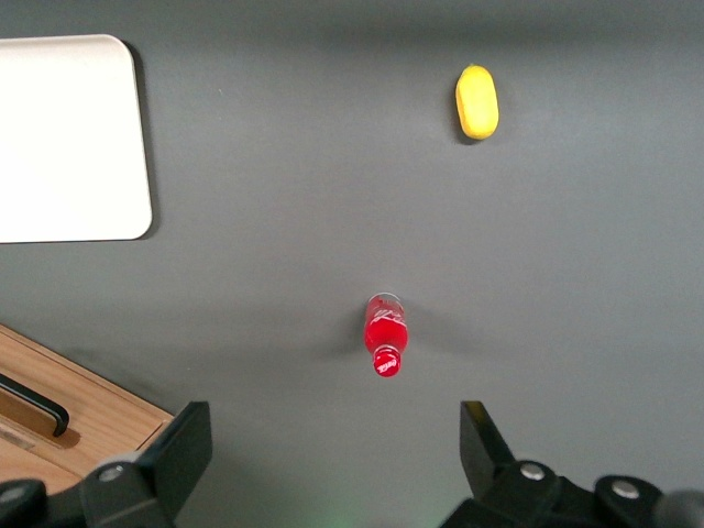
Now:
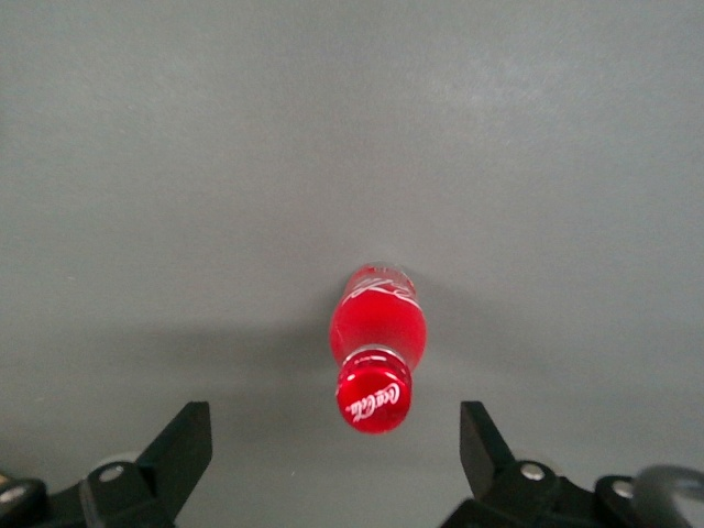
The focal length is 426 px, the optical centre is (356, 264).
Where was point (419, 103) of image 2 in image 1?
[404, 215]
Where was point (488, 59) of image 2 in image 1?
[441, 192]
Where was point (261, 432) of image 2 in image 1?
[316, 390]
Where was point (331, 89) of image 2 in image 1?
[356, 207]
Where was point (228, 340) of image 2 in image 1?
[298, 340]
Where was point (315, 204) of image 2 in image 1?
[347, 267]
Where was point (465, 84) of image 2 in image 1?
[428, 205]
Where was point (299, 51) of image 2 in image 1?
[339, 187]
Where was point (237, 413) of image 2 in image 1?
[303, 379]
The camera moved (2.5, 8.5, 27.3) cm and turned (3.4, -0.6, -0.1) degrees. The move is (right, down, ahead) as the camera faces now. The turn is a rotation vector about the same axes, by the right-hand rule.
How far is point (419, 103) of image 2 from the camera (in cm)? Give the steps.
Same point in image 1: (404, 215)
Lens distortion: small
Without the rotation = (404, 215) rotated by (-3.4, 0.6, 0.1) degrees = (408, 241)
Parallax in y = 241 - 103 = 138 px
Pixels from centre = 241 - 264 = -23 px
Depth = (focal length * move down - pixels from centre * move ahead) / parallax = (426 * 8.5 - (-23) * 27.3) / 138 = (3621 - (-627.9)) / 138 = 4248.9 / 138 = 30.8 cm
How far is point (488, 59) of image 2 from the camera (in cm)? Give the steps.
Same point in image 1: (441, 192)
Lens distortion: small
Without the rotation = (441, 192) rotated by (-3.4, 0.6, 0.1) degrees = (445, 218)
Parallax in y = 218 - 59 = 159 px
Pixels from centre = 218 - 264 = -46 px
Depth = (focal length * move down - pixels from centre * move ahead) / parallax = (426 * 8.5 - (-46) * 27.3) / 159 = (3621 - (-1255.8)) / 159 = 4876.8 / 159 = 30.7 cm
